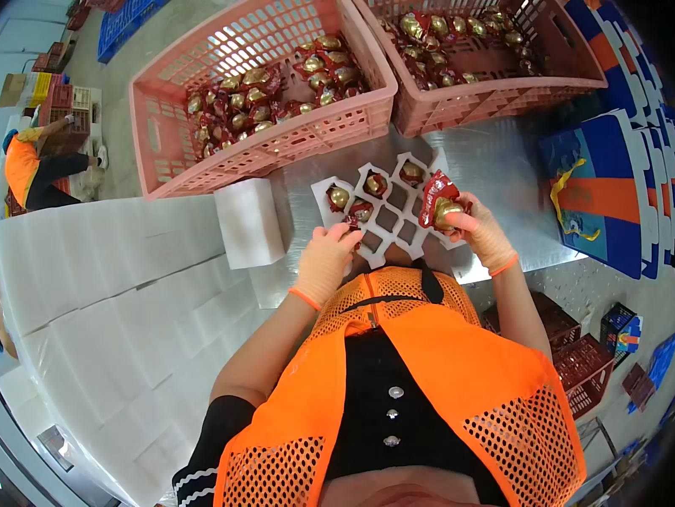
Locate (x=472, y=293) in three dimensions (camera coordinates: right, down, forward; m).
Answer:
(0.707, 0.199, 1.212)

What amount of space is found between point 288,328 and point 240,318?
1.725 ft

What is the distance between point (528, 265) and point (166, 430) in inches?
37.72

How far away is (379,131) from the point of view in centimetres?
50.2

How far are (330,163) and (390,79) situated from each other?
28.5cm

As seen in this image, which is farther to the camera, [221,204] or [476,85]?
[221,204]

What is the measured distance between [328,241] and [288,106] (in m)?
0.314

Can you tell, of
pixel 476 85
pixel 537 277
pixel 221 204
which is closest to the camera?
pixel 476 85

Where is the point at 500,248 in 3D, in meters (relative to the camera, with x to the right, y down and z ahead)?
(0.256, -0.010, 0.349)

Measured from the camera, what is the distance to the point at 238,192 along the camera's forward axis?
51.6 cm

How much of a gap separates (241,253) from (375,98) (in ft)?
1.377

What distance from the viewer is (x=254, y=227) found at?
1.738 ft

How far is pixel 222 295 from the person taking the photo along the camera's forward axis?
30.77 inches

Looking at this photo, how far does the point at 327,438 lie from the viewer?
17.1cm

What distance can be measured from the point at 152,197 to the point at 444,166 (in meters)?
0.540

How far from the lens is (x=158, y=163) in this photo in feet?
1.310

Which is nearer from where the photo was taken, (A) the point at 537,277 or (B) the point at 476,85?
(B) the point at 476,85

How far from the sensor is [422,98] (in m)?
0.277

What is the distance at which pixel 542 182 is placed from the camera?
1.551ft

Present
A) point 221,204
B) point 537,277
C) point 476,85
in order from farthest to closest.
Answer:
1. point 537,277
2. point 221,204
3. point 476,85

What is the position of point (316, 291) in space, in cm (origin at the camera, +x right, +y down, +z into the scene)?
(-3.2, 5.9, 39.8)

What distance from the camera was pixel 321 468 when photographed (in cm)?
14.9
